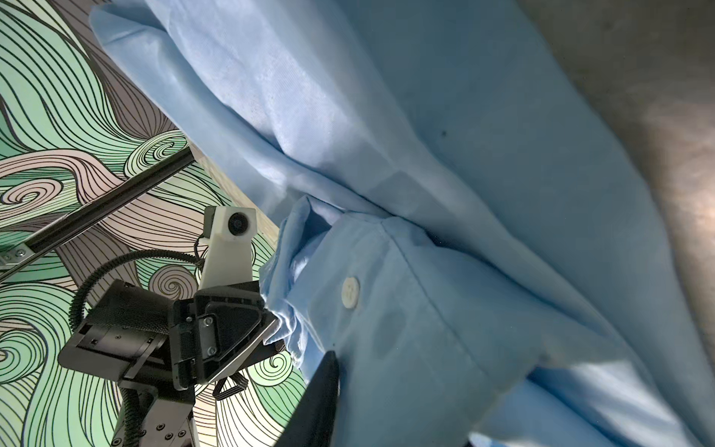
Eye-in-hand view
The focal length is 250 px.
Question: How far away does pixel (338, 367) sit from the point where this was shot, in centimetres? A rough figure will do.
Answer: Around 9 centimetres.

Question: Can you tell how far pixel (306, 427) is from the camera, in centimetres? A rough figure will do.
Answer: Close to 6 centimetres.

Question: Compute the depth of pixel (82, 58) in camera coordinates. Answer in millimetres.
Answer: Maybe 322 millimetres.

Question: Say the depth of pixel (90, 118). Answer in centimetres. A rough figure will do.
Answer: Estimated at 41 centimetres.

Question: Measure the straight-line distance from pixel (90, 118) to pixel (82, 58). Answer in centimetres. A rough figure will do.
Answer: Somewhere around 12 centimetres.

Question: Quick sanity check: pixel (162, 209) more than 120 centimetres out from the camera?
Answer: No

